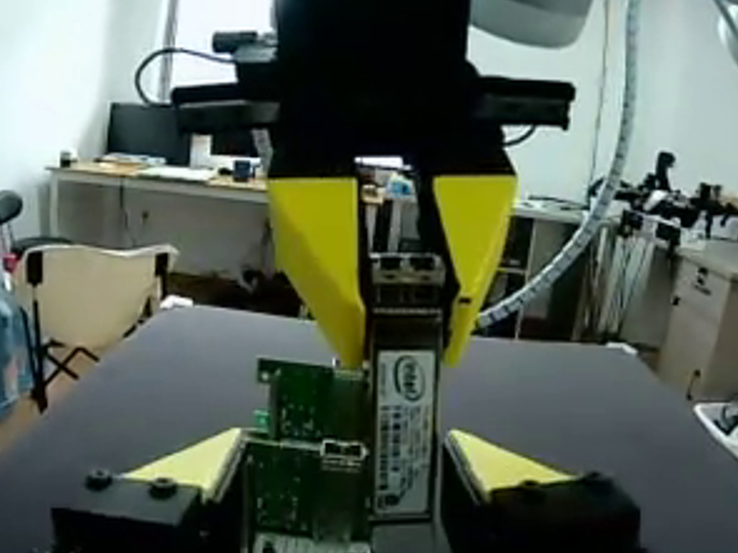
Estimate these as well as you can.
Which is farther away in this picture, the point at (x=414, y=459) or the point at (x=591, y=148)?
the point at (x=591, y=148)
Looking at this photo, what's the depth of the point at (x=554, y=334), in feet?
9.8 feet
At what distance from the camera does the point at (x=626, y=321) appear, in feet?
7.7 feet
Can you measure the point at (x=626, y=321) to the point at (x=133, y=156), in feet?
9.8 feet
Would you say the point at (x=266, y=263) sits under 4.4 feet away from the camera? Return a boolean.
false
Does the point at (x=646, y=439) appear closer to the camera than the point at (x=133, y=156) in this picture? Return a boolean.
true
